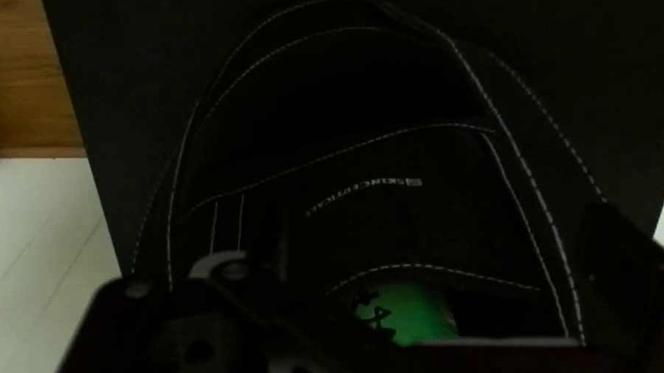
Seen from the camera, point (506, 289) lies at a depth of 0.278 m.
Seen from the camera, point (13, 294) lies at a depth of 0.703 m.
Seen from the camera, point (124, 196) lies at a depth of 0.542 m.
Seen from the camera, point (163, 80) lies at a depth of 0.476 m.
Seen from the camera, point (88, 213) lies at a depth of 0.859 m.
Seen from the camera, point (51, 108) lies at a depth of 1.015 m.
